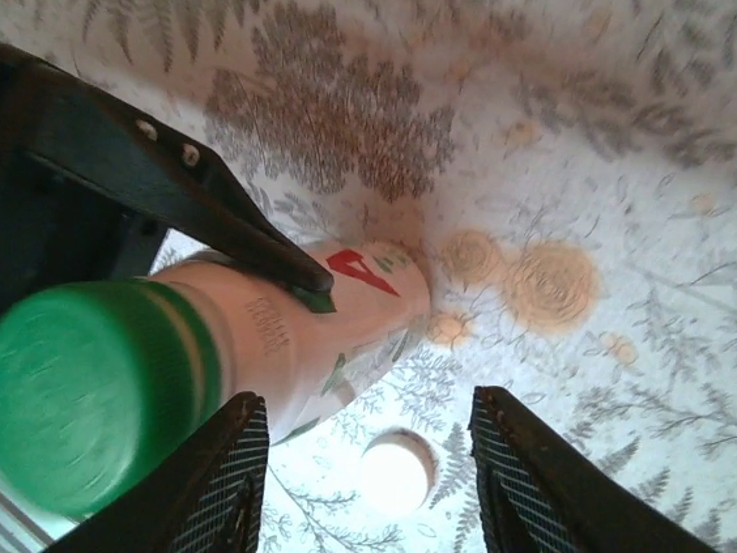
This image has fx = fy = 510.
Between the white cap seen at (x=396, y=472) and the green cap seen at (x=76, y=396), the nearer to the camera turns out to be the green cap.
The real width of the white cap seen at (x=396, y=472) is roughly 4 centimetres.
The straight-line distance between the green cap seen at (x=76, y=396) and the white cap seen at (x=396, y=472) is 22 centimetres.
